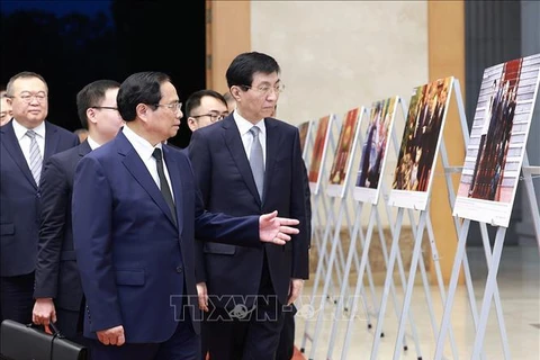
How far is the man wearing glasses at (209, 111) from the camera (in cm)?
1172.5
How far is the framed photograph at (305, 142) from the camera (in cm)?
1797.1
